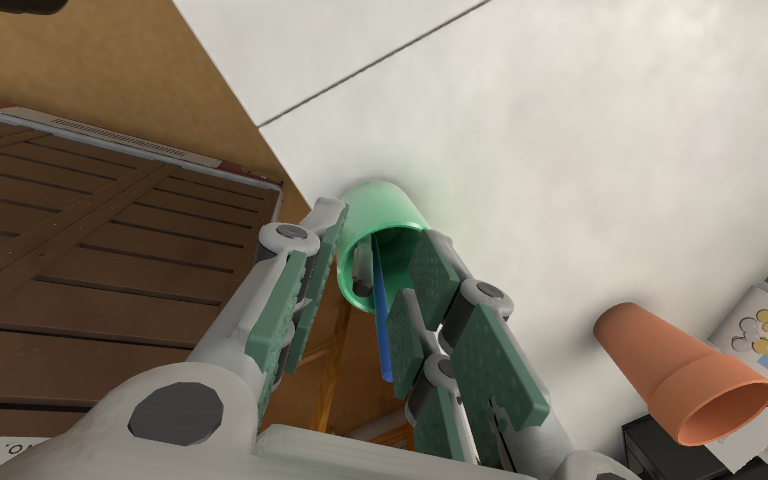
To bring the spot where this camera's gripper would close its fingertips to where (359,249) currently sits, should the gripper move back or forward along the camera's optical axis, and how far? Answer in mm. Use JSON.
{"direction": "forward", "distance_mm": 57}

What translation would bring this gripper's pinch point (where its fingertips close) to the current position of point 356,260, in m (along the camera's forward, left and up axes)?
(0.040, 0.008, 0.008)

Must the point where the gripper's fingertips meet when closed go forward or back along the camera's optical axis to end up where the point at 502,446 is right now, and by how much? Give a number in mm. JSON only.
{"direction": "back", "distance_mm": 69}

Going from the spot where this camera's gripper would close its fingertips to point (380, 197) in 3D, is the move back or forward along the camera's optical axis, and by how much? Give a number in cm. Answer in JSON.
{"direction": "forward", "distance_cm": 10.6}

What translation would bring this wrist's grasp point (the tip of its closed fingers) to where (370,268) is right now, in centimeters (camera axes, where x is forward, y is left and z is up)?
(3.6, 0.1, 0.4)

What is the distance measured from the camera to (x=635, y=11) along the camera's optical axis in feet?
0.812

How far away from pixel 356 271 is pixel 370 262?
1.5cm

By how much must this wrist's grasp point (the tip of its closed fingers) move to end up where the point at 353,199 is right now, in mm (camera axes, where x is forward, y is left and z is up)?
(120, 17, 50)

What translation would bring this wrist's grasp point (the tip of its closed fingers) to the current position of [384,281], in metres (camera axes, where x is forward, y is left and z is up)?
(0.131, -0.007, -0.015)

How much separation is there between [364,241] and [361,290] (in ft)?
0.173

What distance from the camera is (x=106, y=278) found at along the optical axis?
40.7cm

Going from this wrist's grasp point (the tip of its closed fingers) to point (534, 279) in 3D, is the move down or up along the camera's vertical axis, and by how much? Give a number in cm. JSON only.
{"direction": "down", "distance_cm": 2.6}

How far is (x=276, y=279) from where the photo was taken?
0.065 meters

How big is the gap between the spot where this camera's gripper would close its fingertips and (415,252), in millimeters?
25

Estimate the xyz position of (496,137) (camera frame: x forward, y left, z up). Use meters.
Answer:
(0.276, -0.096, 0.088)

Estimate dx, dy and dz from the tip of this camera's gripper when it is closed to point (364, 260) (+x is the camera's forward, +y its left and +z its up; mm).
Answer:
(41, 4, 8)

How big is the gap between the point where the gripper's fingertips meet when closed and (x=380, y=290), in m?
0.103

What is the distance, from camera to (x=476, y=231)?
0.318m

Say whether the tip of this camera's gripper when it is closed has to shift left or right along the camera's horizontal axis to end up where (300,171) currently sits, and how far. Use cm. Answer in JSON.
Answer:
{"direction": "left", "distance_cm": 6.1}
